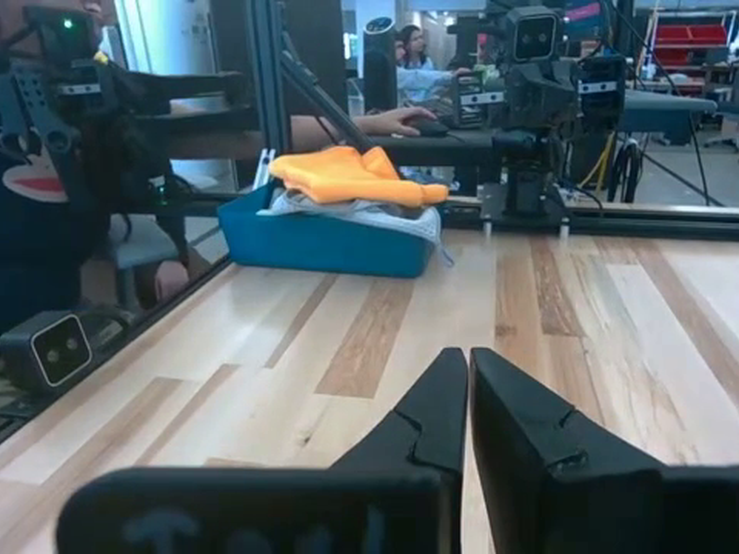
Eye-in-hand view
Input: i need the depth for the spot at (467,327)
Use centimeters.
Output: Looks like 45.8 centimeters.
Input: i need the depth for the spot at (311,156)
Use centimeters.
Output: Looks like 68.2 centimeters.
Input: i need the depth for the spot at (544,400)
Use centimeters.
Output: Looks like 7.5 centimeters.
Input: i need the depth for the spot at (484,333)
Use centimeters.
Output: Looks like 44.8 centimeters.
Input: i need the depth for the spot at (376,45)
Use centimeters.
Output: Looks like 181.3 centimeters.
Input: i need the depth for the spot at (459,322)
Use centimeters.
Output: Looks like 46.8 centimeters.
